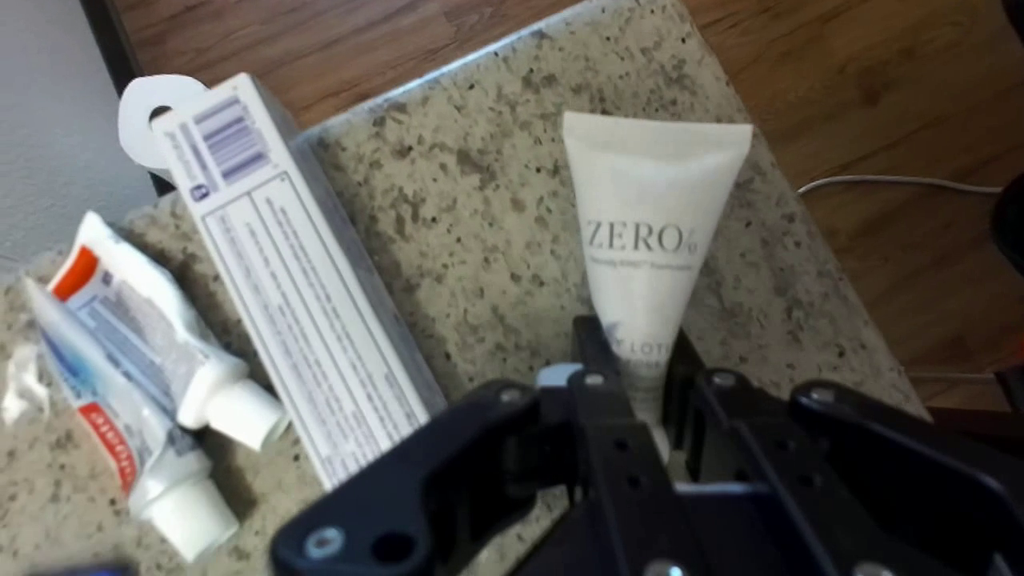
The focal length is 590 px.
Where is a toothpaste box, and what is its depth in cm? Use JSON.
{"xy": [332, 338], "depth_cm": 16.6}
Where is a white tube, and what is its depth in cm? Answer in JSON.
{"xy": [115, 286], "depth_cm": 19.1}
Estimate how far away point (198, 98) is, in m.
0.182
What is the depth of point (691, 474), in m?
0.137
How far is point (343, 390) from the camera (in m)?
0.164
